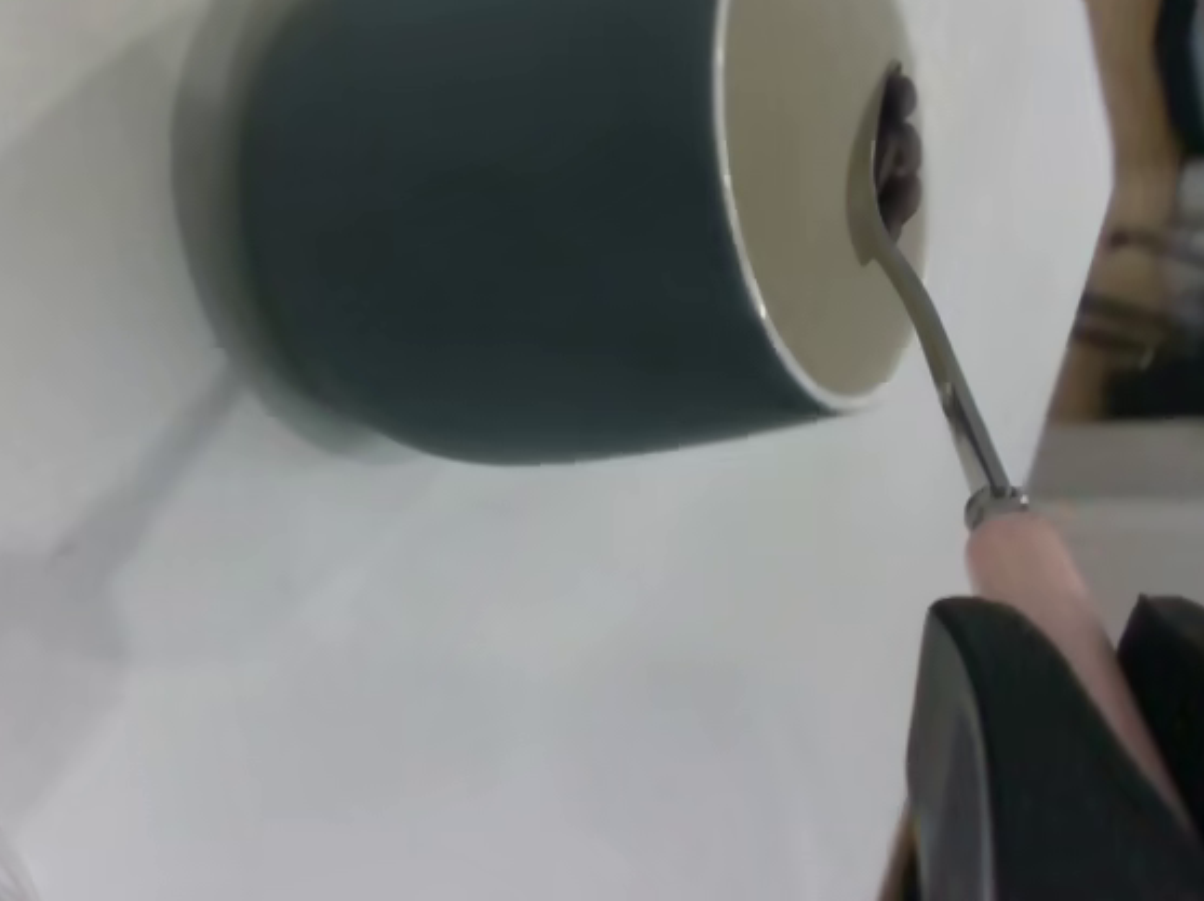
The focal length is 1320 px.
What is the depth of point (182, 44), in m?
0.21
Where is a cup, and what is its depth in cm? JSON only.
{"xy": [547, 132], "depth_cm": 17.5}
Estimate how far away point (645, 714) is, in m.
0.32
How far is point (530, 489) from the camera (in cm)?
28.2
